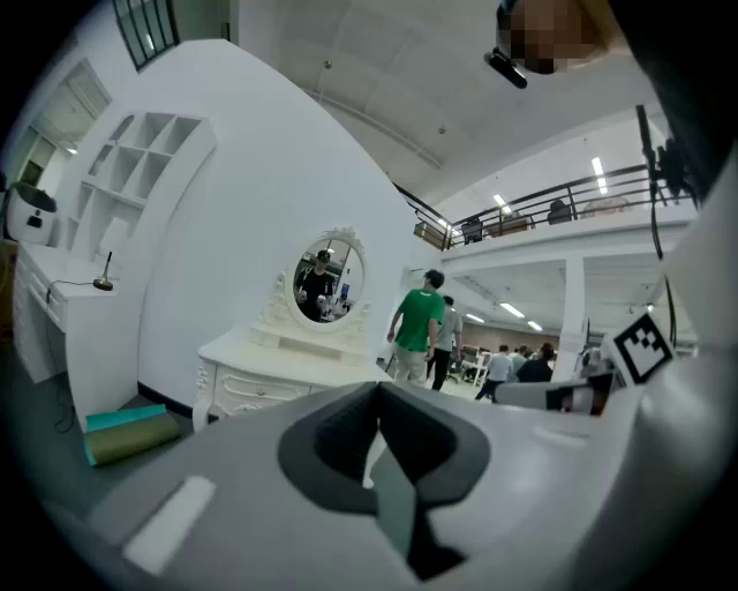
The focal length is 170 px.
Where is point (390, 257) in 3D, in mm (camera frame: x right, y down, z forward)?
(141, -295, 1278)

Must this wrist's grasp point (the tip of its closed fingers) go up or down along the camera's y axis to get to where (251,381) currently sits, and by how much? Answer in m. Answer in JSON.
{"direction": "down", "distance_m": 0.279}

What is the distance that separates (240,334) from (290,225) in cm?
70.3

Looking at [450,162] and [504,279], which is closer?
[504,279]

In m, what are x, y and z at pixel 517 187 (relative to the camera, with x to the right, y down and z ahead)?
(3.554, -2.685, 3.078)

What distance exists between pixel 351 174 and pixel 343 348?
4.026ft

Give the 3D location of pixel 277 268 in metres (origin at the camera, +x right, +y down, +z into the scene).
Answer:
(-0.561, -0.173, 0.955)

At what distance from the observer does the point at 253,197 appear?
86.9 cm

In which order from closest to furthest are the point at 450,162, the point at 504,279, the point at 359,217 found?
the point at 359,217
the point at 504,279
the point at 450,162

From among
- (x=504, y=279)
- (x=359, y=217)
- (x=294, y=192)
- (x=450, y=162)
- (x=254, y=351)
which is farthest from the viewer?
(x=450, y=162)

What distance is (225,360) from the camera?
0.53 metres

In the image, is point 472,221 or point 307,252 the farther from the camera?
point 472,221

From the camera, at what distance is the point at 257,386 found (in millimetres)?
579

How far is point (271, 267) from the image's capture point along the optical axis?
3.086ft

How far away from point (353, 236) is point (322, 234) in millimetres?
205

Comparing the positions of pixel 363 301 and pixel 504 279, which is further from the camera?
pixel 504 279

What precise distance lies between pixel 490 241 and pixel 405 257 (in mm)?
2123

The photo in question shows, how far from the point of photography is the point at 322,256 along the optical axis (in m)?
1.11

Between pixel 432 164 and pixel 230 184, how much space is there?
14.881 ft

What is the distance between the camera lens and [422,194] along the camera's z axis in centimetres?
434.6

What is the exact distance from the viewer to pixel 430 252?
3390 mm

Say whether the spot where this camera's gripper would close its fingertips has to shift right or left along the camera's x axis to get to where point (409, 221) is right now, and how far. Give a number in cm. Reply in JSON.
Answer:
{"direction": "right", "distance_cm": 31.4}

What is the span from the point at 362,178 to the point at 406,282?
3.16m

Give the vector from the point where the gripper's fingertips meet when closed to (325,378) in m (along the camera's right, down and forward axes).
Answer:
(-0.218, 0.318, 0.634)

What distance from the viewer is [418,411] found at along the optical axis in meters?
0.07

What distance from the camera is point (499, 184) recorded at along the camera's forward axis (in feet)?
10.84

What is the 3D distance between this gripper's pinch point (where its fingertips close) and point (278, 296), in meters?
1.02
